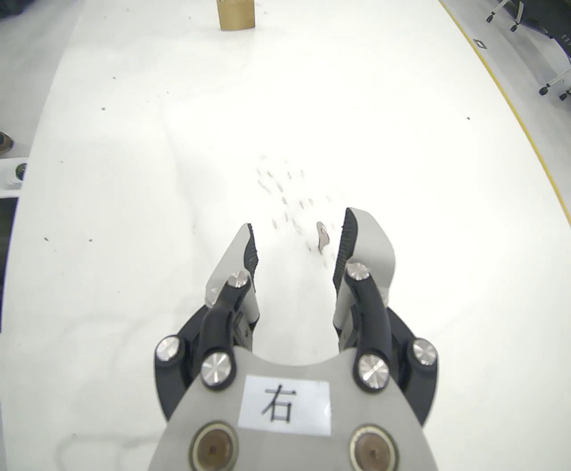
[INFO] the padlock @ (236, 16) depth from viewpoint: 248 mm.
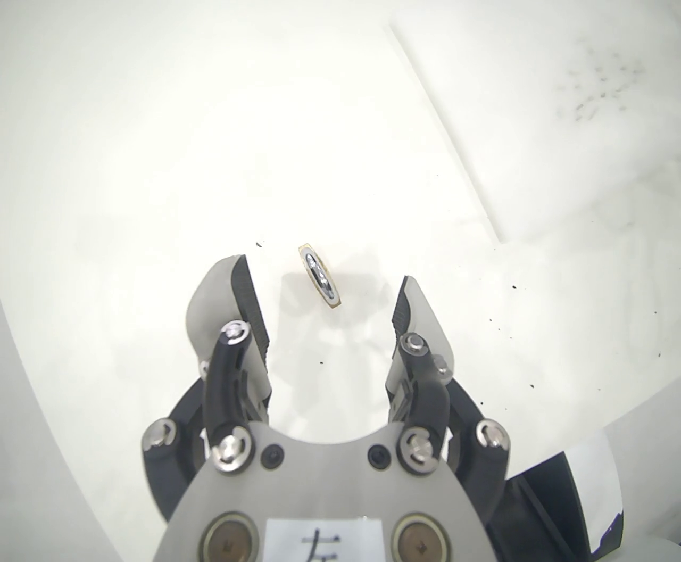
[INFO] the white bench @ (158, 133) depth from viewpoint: 190 mm.
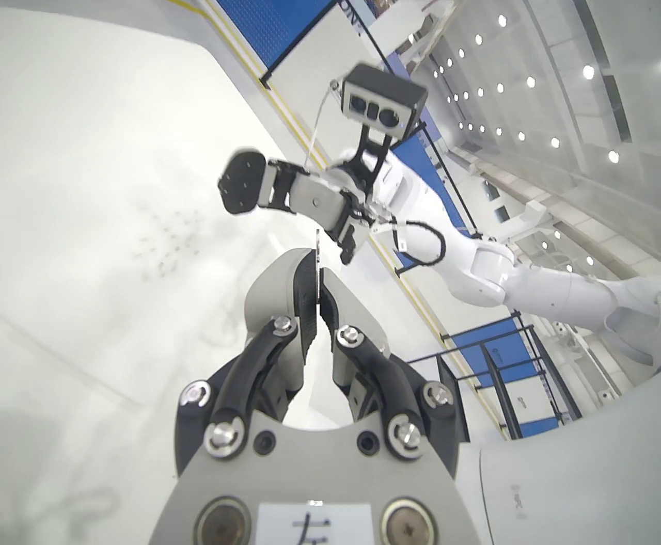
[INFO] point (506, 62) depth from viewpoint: 4724 mm.
